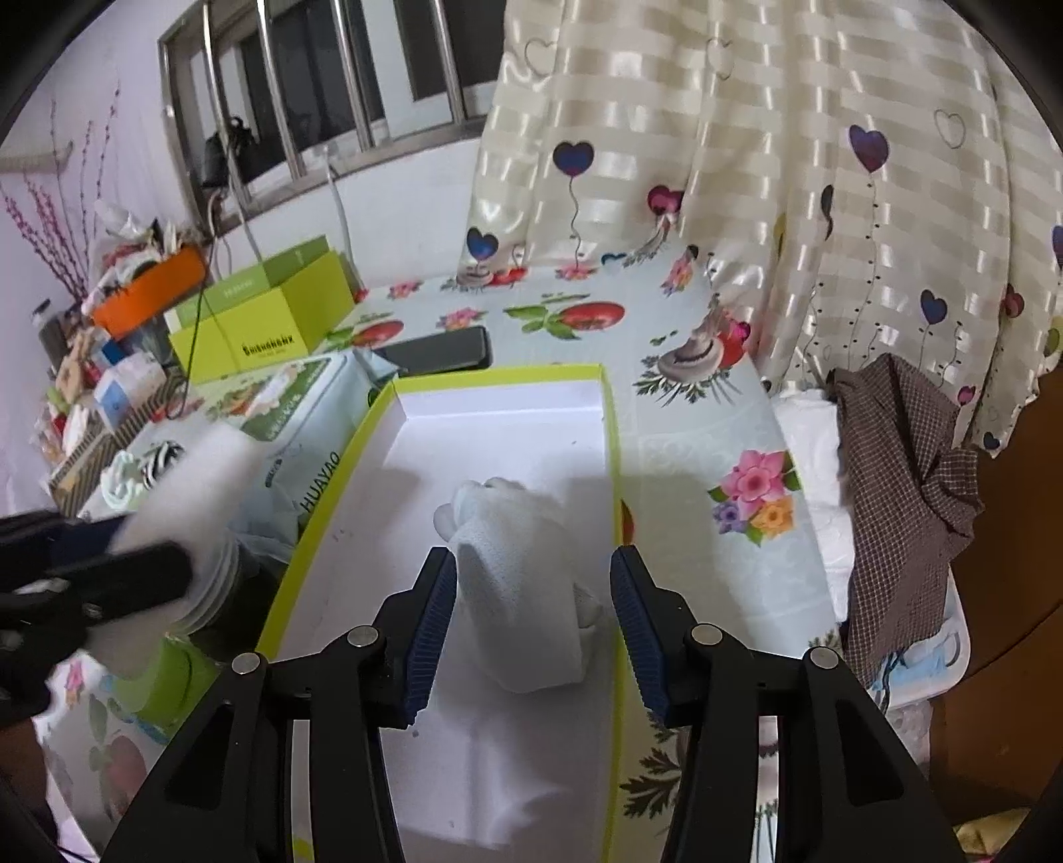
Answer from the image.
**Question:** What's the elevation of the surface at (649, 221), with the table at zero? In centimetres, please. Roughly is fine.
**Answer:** 6 cm

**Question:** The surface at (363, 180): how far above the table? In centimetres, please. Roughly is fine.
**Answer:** 19 cm

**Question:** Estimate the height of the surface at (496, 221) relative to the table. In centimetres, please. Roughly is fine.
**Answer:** 8 cm

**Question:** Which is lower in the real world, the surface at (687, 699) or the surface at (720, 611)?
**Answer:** The surface at (720, 611)

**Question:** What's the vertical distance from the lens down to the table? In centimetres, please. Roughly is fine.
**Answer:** 17 cm

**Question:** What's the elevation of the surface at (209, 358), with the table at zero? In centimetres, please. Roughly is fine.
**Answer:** 7 cm

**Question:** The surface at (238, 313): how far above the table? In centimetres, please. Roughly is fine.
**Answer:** 11 cm

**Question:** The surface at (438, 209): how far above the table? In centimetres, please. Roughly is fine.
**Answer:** 12 cm

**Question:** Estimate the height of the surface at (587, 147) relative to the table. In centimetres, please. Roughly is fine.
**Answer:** 16 cm

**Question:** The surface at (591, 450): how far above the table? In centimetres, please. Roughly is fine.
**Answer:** 0 cm

